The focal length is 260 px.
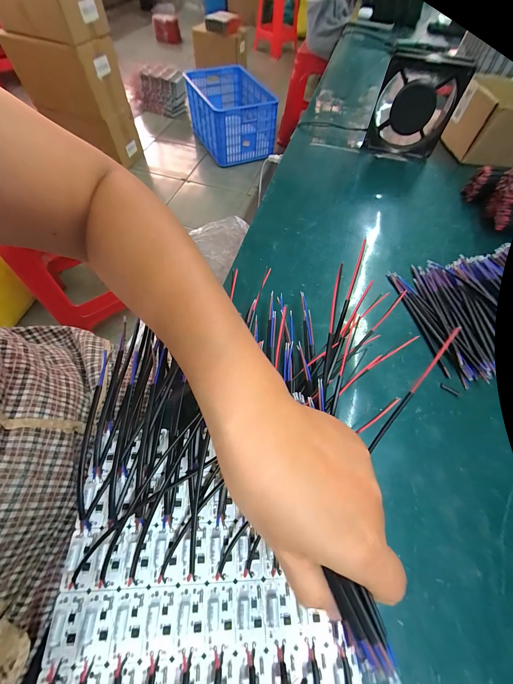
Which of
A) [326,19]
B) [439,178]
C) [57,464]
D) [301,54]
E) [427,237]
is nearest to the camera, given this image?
[57,464]

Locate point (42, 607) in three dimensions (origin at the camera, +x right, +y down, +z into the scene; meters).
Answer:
(-0.198, 0.246, 0.239)

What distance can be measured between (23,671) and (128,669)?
17.4 centimetres

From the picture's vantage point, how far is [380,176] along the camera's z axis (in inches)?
17.70

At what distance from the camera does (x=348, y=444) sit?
150 millimetres

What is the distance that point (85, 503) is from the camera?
0.194 meters

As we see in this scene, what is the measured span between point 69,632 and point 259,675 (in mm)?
124

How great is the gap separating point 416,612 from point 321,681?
7.7cm

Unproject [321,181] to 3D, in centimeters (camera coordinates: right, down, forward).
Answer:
(10.5, -25.9, 41.8)

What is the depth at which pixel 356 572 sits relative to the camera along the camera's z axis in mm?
121

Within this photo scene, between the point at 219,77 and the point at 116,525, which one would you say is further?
the point at 219,77

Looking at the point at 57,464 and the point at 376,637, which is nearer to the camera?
the point at 376,637

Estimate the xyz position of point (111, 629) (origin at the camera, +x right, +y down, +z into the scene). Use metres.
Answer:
(-0.094, 0.186, 0.167)

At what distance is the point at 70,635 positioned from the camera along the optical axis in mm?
165

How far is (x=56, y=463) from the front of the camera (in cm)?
25.2

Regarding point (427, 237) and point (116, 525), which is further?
point (427, 237)

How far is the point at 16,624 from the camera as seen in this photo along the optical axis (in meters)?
0.216

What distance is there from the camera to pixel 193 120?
6.057ft

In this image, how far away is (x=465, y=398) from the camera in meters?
0.257

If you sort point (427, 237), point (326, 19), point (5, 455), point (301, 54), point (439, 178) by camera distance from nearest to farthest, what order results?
1. point (5, 455)
2. point (427, 237)
3. point (439, 178)
4. point (326, 19)
5. point (301, 54)

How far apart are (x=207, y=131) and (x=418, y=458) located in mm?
2188

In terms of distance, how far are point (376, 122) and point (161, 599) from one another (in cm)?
71.2

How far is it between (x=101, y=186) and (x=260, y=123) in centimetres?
205.6
